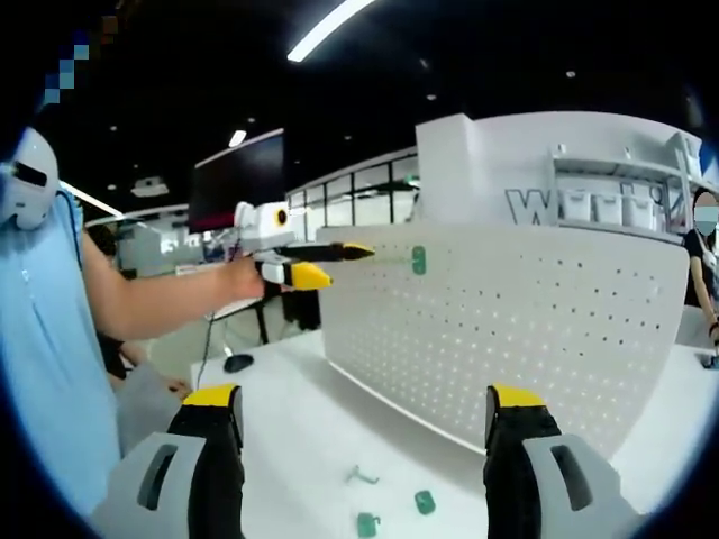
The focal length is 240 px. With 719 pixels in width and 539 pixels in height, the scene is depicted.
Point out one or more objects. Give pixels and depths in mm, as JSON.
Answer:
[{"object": "dark computer mouse", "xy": [237, 362], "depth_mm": 586}, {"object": "white table", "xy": [292, 421], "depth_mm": 407}, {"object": "pegboard", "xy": [528, 326], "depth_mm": 237}]

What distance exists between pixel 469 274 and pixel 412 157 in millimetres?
3925

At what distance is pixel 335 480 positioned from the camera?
272 mm

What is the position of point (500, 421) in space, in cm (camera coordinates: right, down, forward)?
(5.3, 5.6, 6.9)

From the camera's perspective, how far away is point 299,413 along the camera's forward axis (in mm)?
433

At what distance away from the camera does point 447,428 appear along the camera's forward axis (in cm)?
34.9

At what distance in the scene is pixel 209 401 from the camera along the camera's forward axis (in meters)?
0.078

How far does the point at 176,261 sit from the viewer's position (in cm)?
397.3

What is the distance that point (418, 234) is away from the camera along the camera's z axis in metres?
0.350

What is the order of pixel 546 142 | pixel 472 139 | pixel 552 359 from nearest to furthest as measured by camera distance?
pixel 552 359 → pixel 546 142 → pixel 472 139

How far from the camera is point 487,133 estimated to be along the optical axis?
2177mm

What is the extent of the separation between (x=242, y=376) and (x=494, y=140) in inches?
121.58

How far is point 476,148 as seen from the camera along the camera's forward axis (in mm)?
2281

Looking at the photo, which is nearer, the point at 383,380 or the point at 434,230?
the point at 434,230

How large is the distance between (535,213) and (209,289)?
277.6cm

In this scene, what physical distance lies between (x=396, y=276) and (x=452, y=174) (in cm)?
256.5

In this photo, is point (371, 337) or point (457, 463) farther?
point (371, 337)

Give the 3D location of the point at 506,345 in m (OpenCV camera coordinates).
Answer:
(0.187, 0.088, 0.264)
